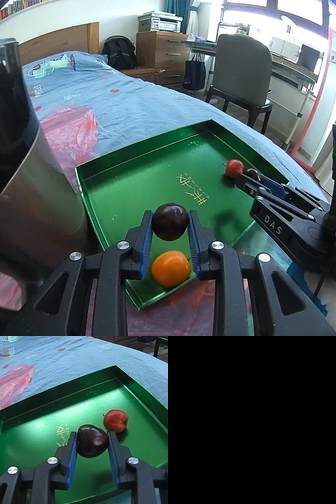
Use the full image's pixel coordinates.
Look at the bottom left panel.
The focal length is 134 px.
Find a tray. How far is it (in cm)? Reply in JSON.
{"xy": [141, 389], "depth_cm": 20.9}
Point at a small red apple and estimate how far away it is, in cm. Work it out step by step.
Pixel: (116, 420)
Edges: (103, 417), (127, 424)
Apparent size = sqrt((127 - 103)^2 + (424 - 417)^2) = 25 px
Real size: about 3.4 cm
Depth = focal length * real size / apparent size = 134 * 3.4 / 25 = 18.2 cm
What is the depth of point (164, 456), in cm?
14.0
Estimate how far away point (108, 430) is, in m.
0.18
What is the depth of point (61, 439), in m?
0.20
